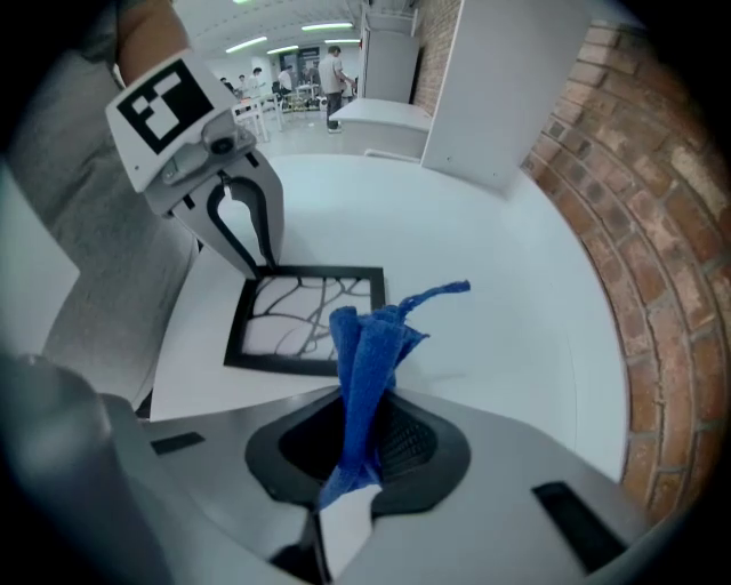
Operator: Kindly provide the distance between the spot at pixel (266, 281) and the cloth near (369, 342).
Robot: 15.4 centimetres.
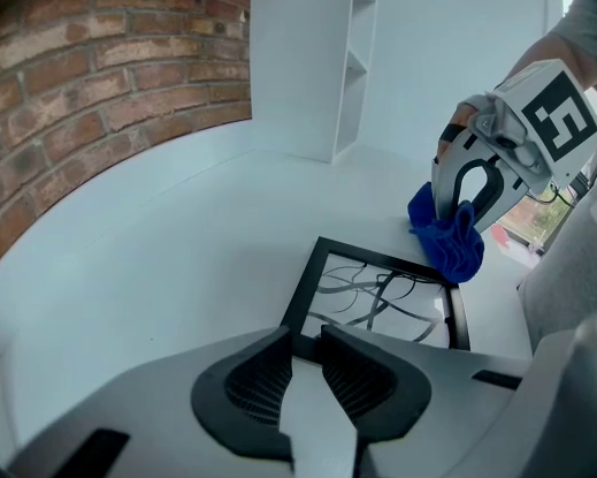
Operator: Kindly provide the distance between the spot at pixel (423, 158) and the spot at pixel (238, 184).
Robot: 55.4 centimetres.
